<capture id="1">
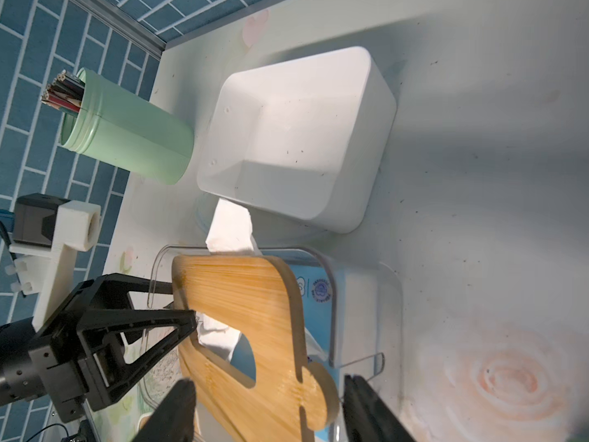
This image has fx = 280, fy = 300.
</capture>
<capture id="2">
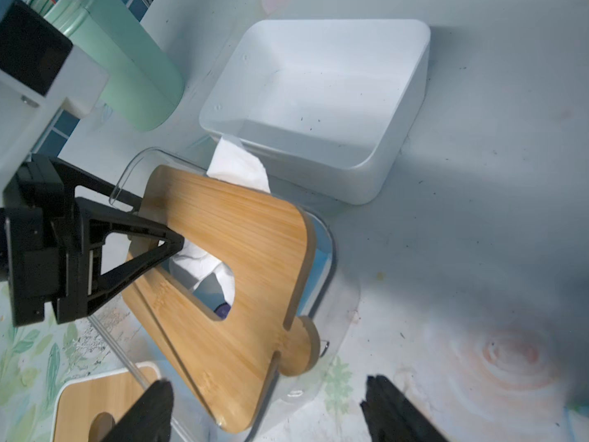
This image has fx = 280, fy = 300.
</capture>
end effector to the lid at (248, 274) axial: 56 millimeters.
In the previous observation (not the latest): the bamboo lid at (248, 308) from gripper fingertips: 59 millimeters.
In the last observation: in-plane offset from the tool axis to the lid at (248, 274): Left by 8 millimeters, up by 5 millimeters.
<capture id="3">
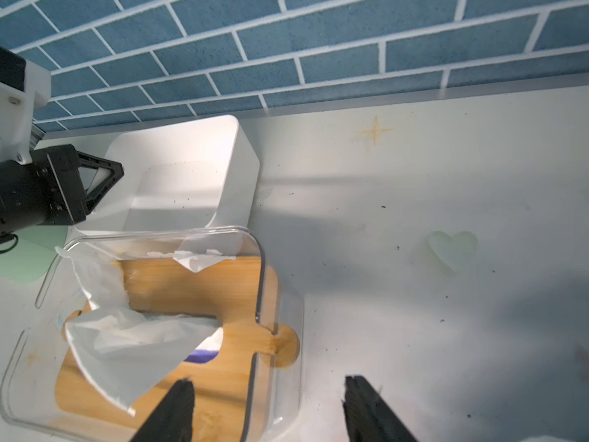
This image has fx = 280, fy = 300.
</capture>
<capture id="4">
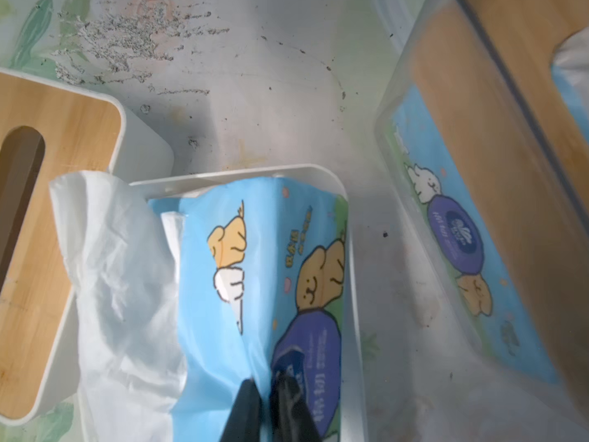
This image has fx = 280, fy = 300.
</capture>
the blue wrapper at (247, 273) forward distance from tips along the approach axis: 13 millimeters.
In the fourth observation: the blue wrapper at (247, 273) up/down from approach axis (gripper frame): Up by 35 millimeters.
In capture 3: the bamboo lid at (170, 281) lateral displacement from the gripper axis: Left by 73 millimeters.
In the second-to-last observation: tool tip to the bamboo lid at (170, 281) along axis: 114 millimeters.
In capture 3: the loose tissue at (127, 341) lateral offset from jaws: Left by 80 millimeters.
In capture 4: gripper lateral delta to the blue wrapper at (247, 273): Left by 5 millimeters.
